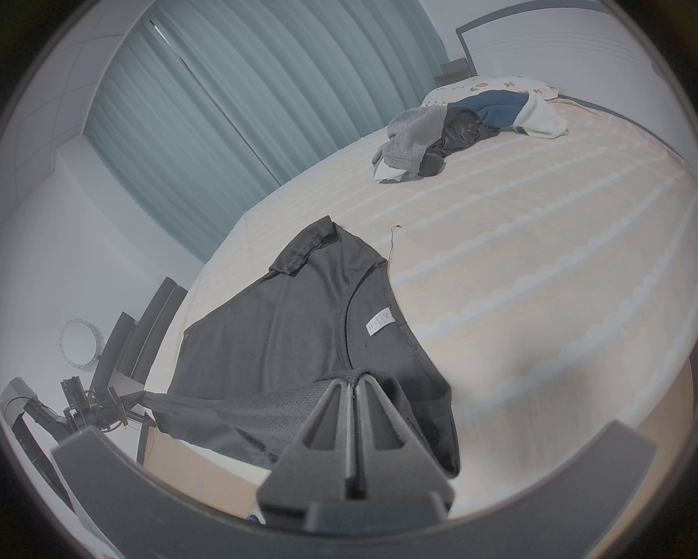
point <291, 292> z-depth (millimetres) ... 312
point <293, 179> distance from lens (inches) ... 46
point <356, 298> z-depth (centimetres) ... 23
